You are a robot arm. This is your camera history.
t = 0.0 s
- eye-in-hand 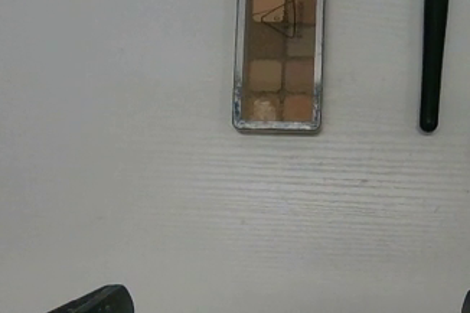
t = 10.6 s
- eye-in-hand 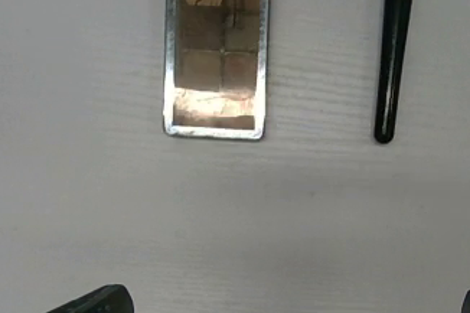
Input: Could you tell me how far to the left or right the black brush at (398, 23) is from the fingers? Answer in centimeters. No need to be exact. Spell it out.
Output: right five centimetres
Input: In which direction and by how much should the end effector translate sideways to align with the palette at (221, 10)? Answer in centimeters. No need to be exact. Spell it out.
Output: left four centimetres
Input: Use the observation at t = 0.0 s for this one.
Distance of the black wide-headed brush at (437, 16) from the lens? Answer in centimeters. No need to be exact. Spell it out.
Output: thirty-two centimetres
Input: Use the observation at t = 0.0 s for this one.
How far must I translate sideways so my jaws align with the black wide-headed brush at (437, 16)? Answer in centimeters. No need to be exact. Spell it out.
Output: right seven centimetres
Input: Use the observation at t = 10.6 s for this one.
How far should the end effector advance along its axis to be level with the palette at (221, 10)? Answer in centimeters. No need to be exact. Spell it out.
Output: eighteen centimetres
